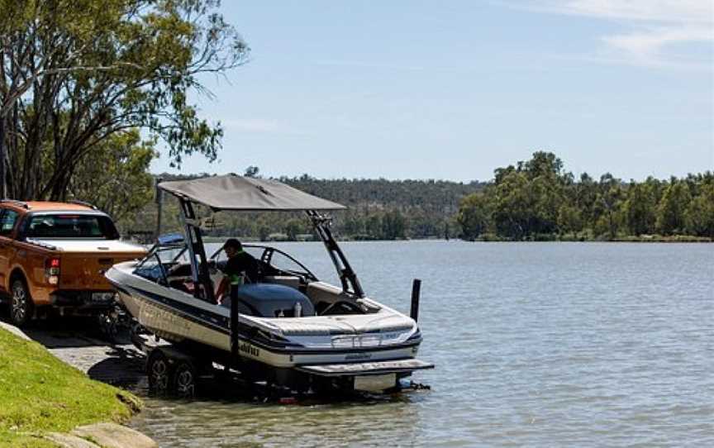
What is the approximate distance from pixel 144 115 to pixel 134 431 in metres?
29.4

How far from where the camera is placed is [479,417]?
16.2 m

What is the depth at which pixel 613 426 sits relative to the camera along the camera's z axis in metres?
15.9

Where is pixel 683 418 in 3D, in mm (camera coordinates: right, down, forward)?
(4752, 2829, 16859)

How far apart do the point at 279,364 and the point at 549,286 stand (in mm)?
45299

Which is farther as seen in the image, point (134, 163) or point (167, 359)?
point (134, 163)

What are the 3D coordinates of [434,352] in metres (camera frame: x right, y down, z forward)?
(1.65, 2.74, 24.70)

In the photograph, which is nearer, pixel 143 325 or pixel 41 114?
pixel 143 325

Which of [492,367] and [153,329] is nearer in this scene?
[153,329]

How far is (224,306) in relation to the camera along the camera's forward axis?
1548 centimetres

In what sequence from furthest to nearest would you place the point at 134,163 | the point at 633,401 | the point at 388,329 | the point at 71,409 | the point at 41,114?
the point at 134,163 → the point at 41,114 → the point at 633,401 → the point at 388,329 → the point at 71,409

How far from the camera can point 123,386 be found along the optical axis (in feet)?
52.4

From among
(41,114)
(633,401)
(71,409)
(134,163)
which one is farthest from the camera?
(134,163)

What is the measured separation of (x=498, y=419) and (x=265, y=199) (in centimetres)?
448

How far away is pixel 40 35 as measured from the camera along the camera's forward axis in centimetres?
3434

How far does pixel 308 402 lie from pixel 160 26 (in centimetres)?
2404

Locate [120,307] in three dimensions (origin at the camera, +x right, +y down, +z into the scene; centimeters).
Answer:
(-379, 133, 1855)

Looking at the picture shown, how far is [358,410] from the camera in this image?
15430 mm

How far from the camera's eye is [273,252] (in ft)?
59.2

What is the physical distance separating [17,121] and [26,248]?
22.1m

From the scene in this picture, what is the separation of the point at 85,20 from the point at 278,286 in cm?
1978

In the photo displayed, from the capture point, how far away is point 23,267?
1930 cm

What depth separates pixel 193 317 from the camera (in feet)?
51.2
